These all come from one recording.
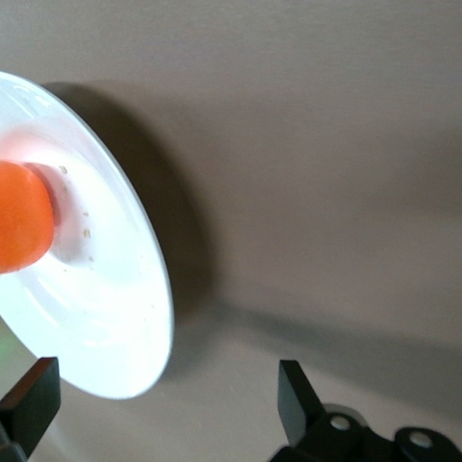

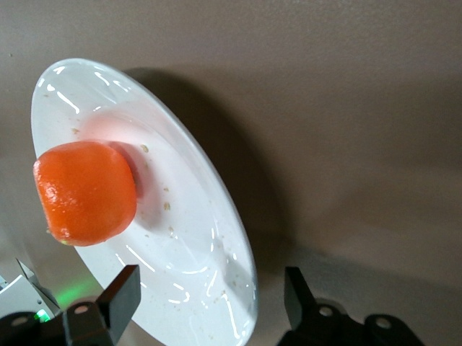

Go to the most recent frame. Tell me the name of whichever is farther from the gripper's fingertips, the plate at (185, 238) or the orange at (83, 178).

The orange

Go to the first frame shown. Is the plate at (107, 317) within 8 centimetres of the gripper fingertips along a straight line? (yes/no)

No

